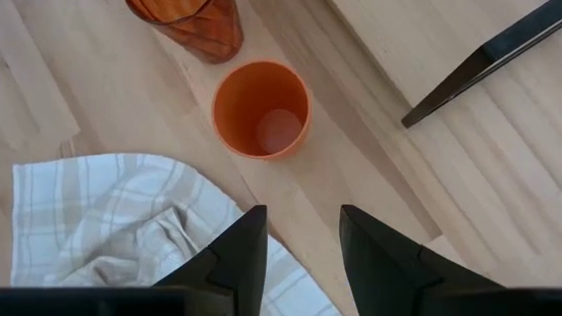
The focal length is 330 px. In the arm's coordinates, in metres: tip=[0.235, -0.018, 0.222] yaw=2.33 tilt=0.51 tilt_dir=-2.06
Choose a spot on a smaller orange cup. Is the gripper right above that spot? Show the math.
Smaller orange cup: at (263, 103)
Going straight down, the gripper lands at: (327, 207)
Offset right in the picture ≈ -0.061 m
Offset up in the picture ≈ 0.102 m
Picture right, in the arm's axes = (cos(yaw), sin(yaw)) = (cos(2.33), sin(2.33)) = (-0.688, 0.725)
Picture up, in the arm's axes = (-sin(yaw), cos(yaw)) = (-0.725, -0.688)
Move = offset right × picture right + offset up × picture up = -0.061 × (-0.688, 0.725) + 0.102 × (-0.725, -0.688) = (-0.032, -0.114) m
Goal = tip + move = (0.235, -0.018) + (-0.032, -0.114) = (0.203, -0.132) m
Length of the move = √((-0.032)² + (-0.114)²) = 0.118 m
Lined up (within 0.02 m)? 0.118 ≥ 0.02, so no
